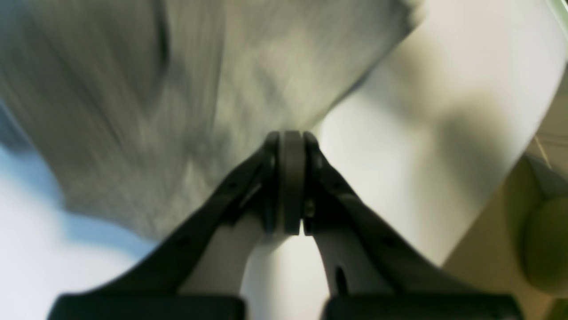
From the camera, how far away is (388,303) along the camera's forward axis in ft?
0.133

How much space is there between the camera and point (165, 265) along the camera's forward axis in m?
0.054
